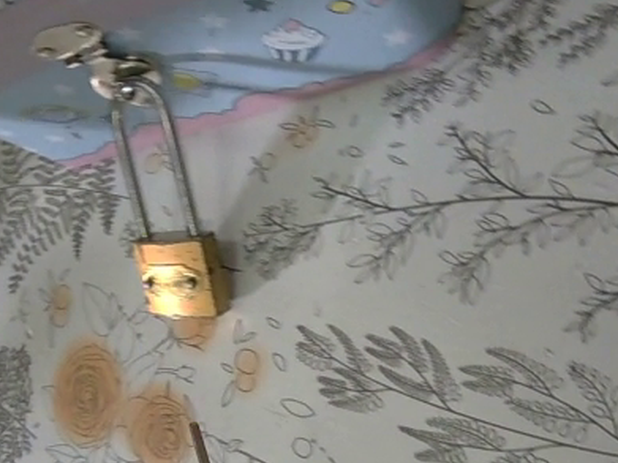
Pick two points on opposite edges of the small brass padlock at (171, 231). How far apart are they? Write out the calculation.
Actual size ≈ 7.2 cm
Edge pixels: (131, 80), (194, 316)
Apparent size = √((194 − 131)² + (316 − 80)²) = 244 px
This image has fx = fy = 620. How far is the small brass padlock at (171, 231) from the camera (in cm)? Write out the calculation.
Distance from the camera = focal length × actual size / apparent size = 620 × 7.2 / 244 = 18.3 cm
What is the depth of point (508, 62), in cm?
15.6
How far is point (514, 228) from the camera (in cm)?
15.0
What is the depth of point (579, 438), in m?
0.14
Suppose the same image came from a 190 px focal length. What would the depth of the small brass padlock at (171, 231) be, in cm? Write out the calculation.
Distance from the camera = focal length × actual size / apparent size = 190 × 7.2 / 244 = 5.6 cm
